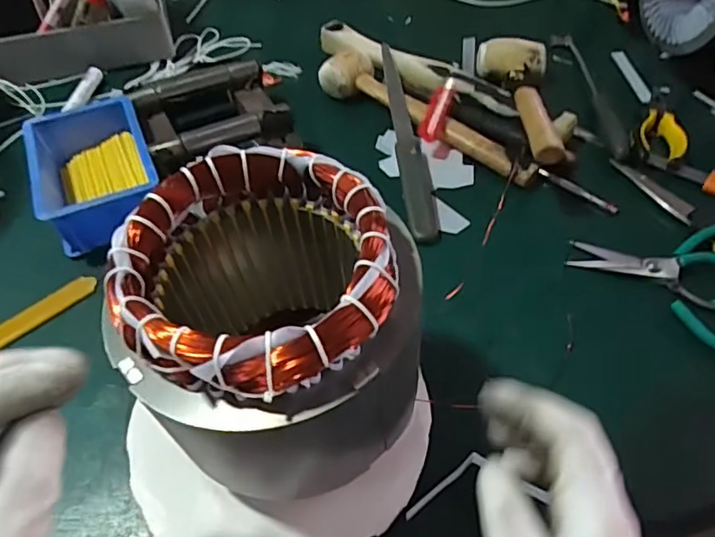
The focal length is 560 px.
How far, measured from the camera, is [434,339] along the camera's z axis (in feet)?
1.388

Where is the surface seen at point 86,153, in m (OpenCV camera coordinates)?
(-0.271, -0.115, 0.576)

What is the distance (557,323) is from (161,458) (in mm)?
295

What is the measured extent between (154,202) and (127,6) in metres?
0.493

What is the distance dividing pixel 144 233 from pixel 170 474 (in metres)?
0.166

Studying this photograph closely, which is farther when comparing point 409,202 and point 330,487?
point 409,202

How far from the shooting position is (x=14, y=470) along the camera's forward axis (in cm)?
18.9

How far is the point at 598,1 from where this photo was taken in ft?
2.738

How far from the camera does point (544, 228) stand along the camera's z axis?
19.51 inches

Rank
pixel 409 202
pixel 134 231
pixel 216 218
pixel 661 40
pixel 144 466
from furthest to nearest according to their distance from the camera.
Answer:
pixel 661 40
pixel 409 202
pixel 144 466
pixel 216 218
pixel 134 231

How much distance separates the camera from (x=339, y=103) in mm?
657

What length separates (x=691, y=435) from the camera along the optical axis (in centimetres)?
38.8

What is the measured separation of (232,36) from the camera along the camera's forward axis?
74.8cm

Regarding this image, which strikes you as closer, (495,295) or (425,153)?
(495,295)

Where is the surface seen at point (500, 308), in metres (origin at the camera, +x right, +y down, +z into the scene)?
(0.113, 0.031, 0.438)

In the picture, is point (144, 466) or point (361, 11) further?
point (361, 11)

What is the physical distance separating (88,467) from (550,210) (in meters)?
0.426

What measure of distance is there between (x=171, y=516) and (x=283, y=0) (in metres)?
0.704

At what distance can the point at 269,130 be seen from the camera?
1.802ft

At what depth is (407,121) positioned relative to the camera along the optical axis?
22.59 inches

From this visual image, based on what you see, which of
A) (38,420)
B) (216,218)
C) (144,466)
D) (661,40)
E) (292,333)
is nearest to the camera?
(38,420)

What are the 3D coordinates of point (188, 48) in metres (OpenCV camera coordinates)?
(-0.213, -0.279, 0.724)

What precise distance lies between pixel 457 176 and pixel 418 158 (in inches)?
1.73
